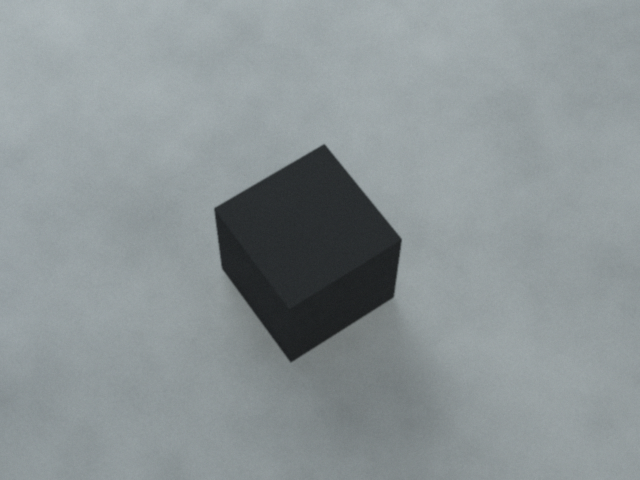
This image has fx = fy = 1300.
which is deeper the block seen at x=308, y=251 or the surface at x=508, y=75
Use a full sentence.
Out of the block seen at x=308, y=251 and the surface at x=508, y=75, the one further from the camera is the surface at x=508, y=75.

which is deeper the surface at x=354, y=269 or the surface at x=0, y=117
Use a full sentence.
Out of the surface at x=354, y=269 and the surface at x=0, y=117, the one further from the camera is the surface at x=0, y=117.

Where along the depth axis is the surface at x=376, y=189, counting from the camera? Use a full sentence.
From the viewpoint of this photo, the surface at x=376, y=189 is 51.4 centimetres away.

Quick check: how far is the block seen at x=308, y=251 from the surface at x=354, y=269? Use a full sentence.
Measured in 3D, the distance from the block seen at x=308, y=251 to the surface at x=354, y=269 is 1.7 centimetres.

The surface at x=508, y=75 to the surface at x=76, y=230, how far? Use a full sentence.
The estimated distance from the surface at x=76, y=230 to the surface at x=508, y=75 is 18.8 centimetres.

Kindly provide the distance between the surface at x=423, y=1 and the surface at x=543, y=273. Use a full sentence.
The actual distance between the surface at x=423, y=1 and the surface at x=543, y=273 is close to 13.6 centimetres.

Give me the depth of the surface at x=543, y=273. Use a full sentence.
Seen from the camera, the surface at x=543, y=273 lies at a depth of 49.7 centimetres.

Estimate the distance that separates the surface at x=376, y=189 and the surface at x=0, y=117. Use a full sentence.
The surface at x=0, y=117 lies at a distance from the surface at x=376, y=189 of about 15.5 centimetres.

